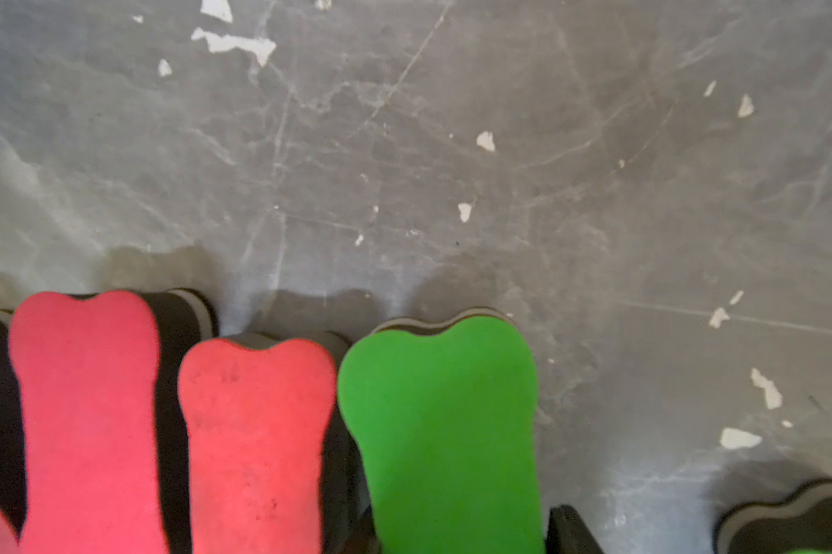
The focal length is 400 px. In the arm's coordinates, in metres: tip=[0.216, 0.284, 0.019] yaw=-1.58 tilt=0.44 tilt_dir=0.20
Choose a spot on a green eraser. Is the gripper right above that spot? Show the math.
Green eraser: pixel (453, 463)
Where the gripper would land: (465, 527)
Error right in the image ≈ -0.001 m
Error up in the image ≈ 0.022 m
Image right, in the arm's axes = (cos(yaw), sin(yaw)) = (cos(-1.58), sin(-1.58)) = (-0.009, -1.000)
Image up, in the arm's axes = (-sin(yaw), cos(yaw)) = (1.000, -0.009)
Move = error right * image right + error up * image up = -0.001 * (-0.009, -1.000) + 0.022 * (1.000, -0.009) = (0.022, 0.001) m
Goal = tip + move = (0.216, 0.284) + (0.022, 0.001) = (0.238, 0.285) m
Length of the move = sqrt(0.022^2 + 0.001^2) = 0.022 m
Lined up (within 0.02 m)? 0.022 >= 0.02, so no
